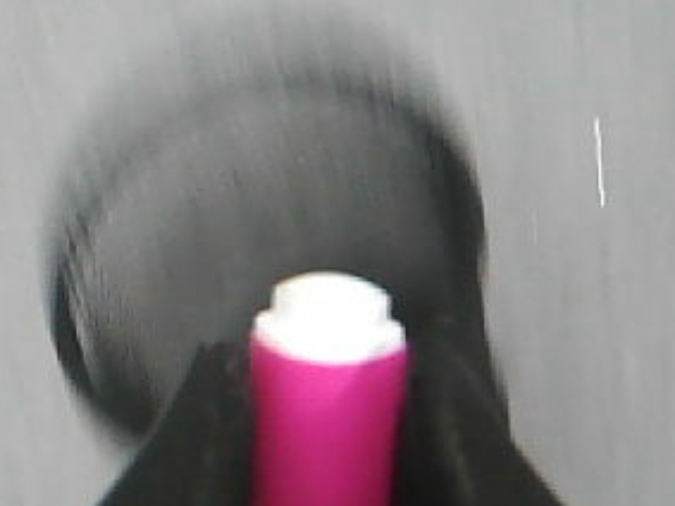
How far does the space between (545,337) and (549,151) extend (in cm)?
6.4

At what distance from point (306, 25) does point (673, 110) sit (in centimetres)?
13.2

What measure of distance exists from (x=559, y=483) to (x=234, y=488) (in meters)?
0.23

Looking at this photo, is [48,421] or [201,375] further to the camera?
[48,421]

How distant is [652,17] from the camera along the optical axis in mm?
380

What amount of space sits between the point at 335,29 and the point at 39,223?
0.12m

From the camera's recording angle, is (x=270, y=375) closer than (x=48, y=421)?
Yes

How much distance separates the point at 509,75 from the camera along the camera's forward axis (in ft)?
1.25

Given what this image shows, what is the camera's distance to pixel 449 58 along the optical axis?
391mm

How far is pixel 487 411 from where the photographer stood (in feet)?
0.32

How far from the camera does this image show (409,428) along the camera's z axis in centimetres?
10.1

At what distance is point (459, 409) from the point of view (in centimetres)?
9.6

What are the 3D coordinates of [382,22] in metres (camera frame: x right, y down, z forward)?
(0.016, -0.081, 0.405)

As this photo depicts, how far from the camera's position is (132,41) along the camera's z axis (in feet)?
1.39

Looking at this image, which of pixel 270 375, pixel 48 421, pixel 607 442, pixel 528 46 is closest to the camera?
pixel 270 375

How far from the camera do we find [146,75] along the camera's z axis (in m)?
0.42

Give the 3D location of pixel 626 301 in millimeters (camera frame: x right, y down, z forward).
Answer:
(80, 13, 329)

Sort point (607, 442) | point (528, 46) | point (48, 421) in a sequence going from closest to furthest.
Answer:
point (607, 442) → point (48, 421) → point (528, 46)

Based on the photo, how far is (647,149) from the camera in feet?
1.16

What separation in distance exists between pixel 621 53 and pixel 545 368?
0.372 ft

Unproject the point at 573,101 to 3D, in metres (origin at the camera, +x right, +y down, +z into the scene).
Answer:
(0.075, -0.048, 0.369)

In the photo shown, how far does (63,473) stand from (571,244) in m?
0.16

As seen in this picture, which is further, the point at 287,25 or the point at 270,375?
the point at 287,25
